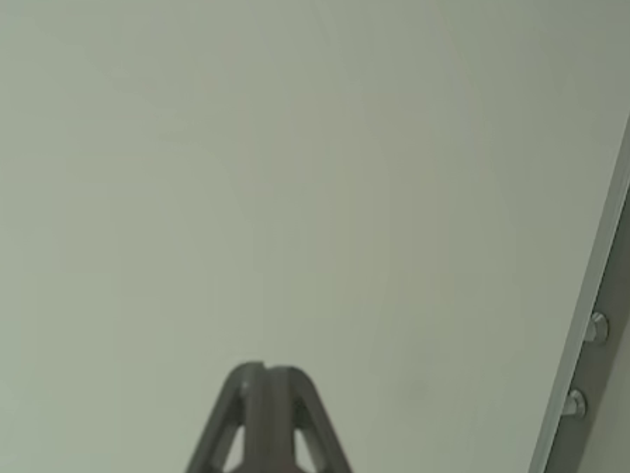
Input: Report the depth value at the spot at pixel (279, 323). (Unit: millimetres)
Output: Approx. 712 mm
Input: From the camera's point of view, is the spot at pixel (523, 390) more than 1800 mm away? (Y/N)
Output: N
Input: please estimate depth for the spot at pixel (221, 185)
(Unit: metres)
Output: Approx. 0.651 m
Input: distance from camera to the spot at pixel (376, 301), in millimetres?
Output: Approx. 723 mm
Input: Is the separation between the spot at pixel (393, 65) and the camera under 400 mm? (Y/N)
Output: N
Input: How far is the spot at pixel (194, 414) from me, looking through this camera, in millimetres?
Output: Approx. 727 mm
